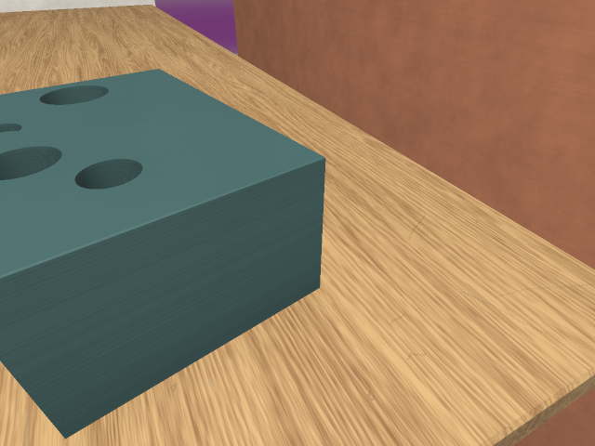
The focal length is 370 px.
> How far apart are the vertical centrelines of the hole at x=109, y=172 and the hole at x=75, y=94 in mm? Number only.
111
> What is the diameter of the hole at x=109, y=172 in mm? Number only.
23
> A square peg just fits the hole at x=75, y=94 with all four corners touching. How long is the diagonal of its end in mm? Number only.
36
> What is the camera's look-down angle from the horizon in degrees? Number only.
36
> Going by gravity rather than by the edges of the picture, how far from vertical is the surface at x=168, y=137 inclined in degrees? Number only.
90
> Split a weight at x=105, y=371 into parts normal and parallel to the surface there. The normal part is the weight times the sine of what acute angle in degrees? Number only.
0
